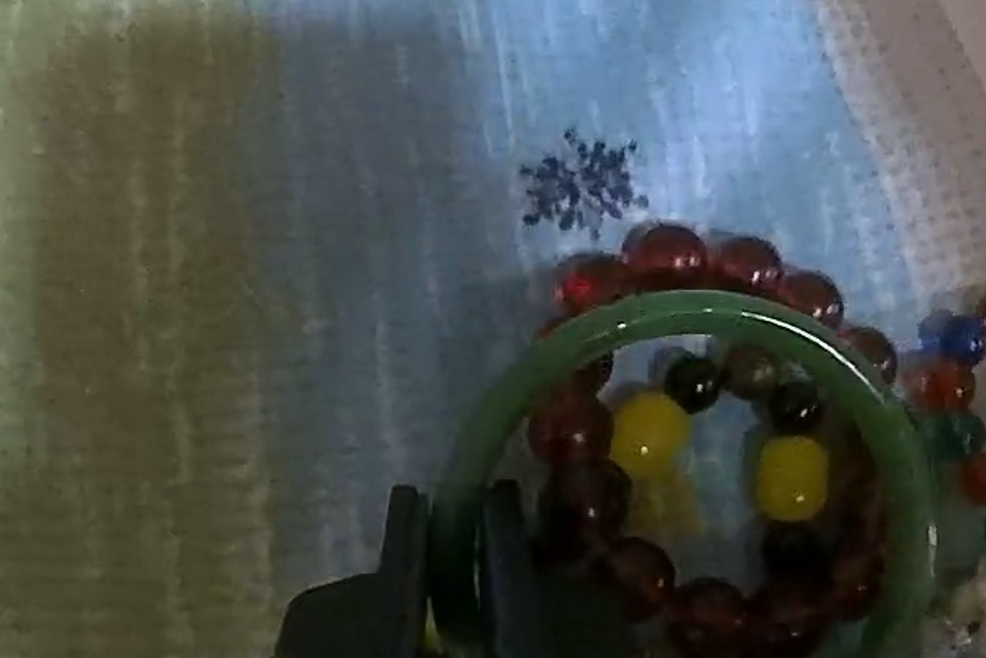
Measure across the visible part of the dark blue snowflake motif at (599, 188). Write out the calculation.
True size ≈ 2.3 cm
Opposite edges: (519, 173), (644, 197)
Size in pixels = sqrt((644 - 519)^2 + (197 - 173)^2) = 127 px
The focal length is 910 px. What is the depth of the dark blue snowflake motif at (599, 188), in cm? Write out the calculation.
Distance = focal length * true size / size in pixels = 910 * 2.3 / 127 = 16.5 cm
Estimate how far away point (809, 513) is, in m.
0.137
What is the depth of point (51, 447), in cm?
14.1
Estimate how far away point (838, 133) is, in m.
0.161
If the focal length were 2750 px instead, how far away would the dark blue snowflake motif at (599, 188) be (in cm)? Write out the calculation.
Distance = focal length * true size / size in pixels = 2750 * 2.3 / 127 = 49.8 cm
